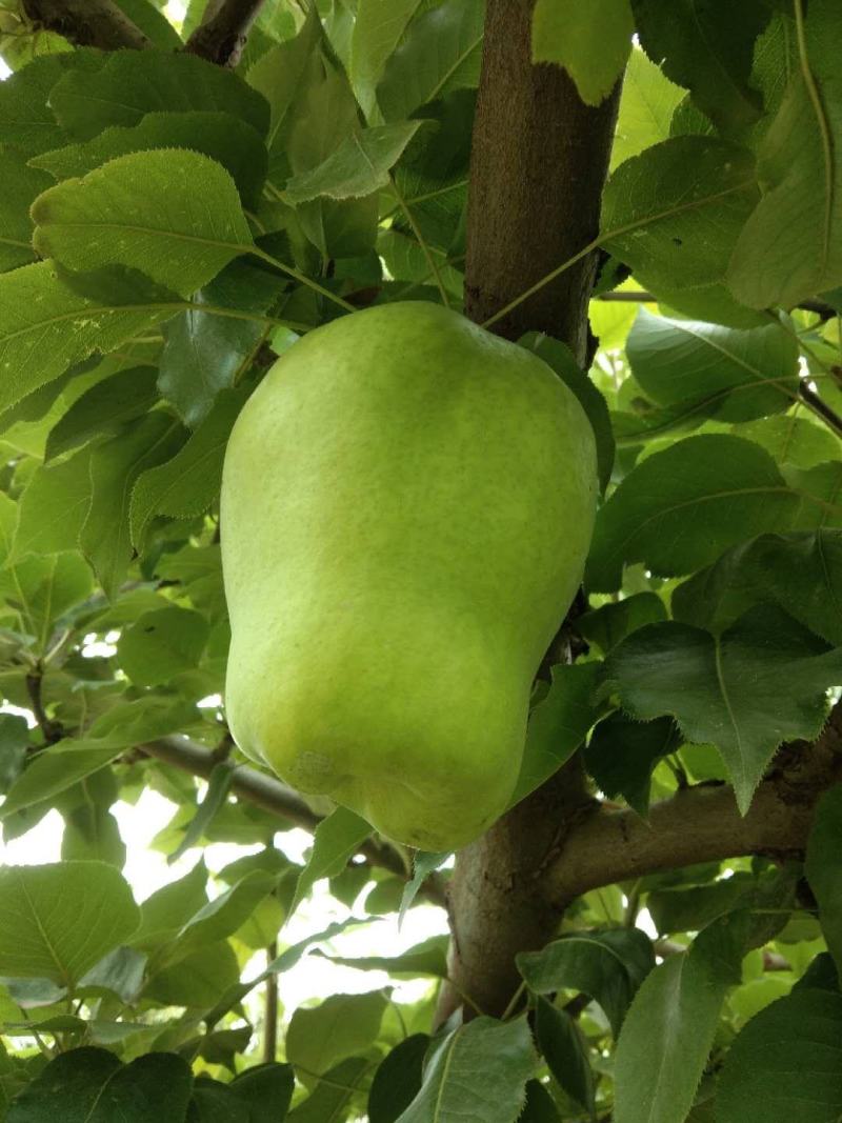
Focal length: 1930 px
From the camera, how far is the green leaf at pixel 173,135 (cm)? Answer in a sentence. The green leaf at pixel 173,135 has a depth from the camera of 52.3 centimeters.
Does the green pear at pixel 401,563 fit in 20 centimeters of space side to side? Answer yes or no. yes
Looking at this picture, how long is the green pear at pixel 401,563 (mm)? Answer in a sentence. Lengthwise, the green pear at pixel 401,563 comes in at around 127 millimeters.
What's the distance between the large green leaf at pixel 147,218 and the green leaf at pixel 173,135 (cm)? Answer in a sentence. The large green leaf at pixel 147,218 and the green leaf at pixel 173,135 sit about 3.1 centimeters from each other.
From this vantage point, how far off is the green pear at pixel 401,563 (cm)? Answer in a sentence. The green pear at pixel 401,563 appears at a camera distance of 45.5 centimeters.
